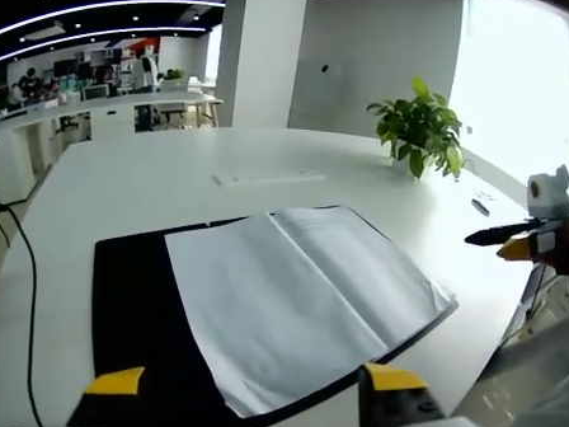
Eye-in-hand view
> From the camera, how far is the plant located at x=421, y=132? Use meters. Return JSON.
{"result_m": 0.82}
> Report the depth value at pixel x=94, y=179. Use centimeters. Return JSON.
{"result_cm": 52}
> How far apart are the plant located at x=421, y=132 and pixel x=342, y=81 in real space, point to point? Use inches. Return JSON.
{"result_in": 102}
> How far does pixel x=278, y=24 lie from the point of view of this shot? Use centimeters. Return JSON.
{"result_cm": 244}
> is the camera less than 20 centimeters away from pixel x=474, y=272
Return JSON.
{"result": false}
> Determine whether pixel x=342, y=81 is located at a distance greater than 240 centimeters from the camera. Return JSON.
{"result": true}
